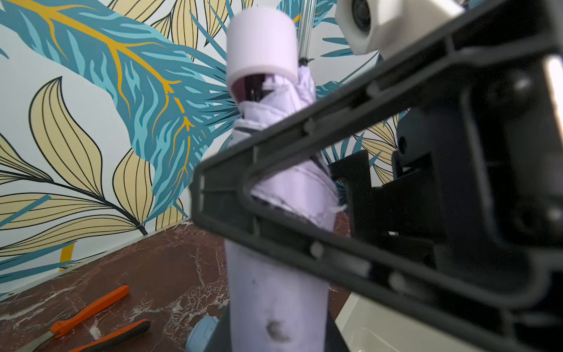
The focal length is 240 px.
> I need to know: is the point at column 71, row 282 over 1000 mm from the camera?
No
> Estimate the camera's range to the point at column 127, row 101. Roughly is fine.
Approximately 47 cm.
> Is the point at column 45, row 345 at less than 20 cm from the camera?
No
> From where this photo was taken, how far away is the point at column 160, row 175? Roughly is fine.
About 58 cm.
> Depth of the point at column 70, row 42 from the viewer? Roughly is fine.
Maybe 38 cm.
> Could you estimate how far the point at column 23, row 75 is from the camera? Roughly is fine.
I'd estimate 35 cm.
